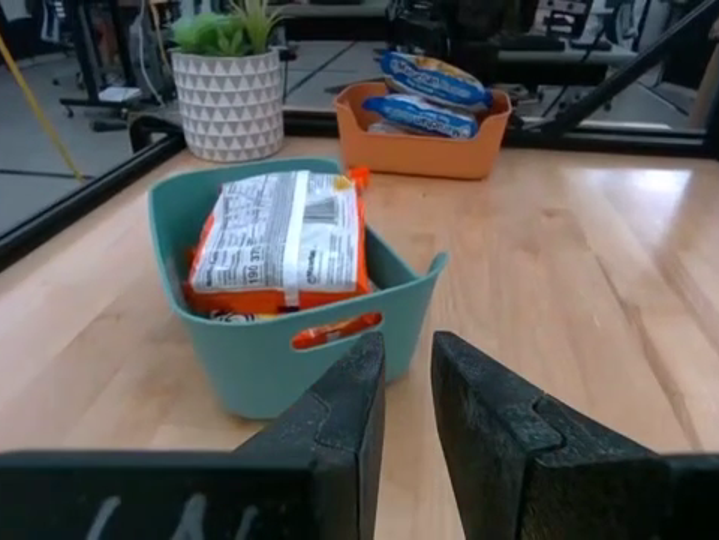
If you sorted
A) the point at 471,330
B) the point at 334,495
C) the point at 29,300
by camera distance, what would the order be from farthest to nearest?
the point at 29,300 → the point at 471,330 → the point at 334,495

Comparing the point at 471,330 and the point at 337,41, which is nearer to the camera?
the point at 471,330

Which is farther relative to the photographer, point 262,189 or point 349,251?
point 262,189

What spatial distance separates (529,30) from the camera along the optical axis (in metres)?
0.494

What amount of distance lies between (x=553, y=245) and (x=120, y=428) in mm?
372

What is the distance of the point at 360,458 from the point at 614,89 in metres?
0.732

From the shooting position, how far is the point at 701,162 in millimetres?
643

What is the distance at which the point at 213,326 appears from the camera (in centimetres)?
22.3

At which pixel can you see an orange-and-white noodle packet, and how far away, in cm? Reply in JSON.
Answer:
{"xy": [280, 225], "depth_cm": 31.1}

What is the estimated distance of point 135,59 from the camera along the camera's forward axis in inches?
175.38

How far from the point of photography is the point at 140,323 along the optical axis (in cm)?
34.5

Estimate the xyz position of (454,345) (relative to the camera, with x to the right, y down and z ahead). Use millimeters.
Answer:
(19, 15, 96)

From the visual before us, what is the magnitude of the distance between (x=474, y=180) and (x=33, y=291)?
18.06 inches

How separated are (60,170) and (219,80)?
317.4 cm

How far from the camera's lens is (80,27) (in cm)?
394.8

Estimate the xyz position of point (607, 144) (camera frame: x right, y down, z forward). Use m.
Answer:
(0.349, -0.176, 0.677)

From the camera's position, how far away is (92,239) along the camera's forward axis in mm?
453

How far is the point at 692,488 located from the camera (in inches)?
1.37
